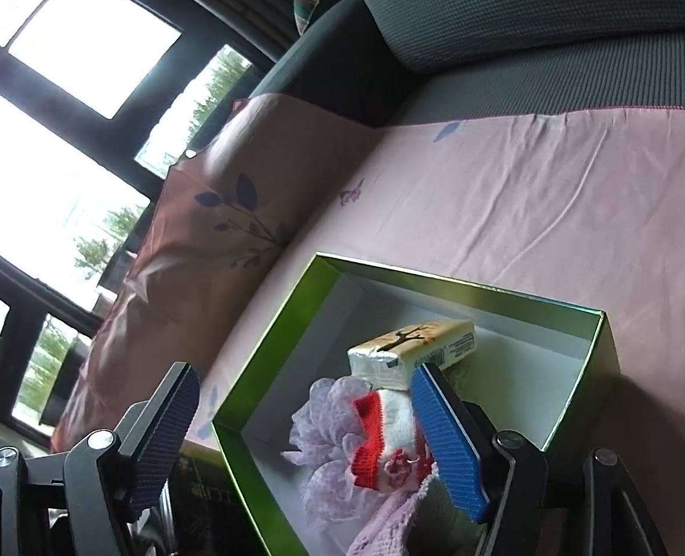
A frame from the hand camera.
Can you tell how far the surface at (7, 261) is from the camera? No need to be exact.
around 89 centimeters
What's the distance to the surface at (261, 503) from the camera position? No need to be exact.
around 22 centimeters
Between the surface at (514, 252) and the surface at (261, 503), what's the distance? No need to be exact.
around 27 centimeters
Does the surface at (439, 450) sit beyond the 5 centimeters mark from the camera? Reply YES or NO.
YES
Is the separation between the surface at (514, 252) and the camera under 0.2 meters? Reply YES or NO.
NO
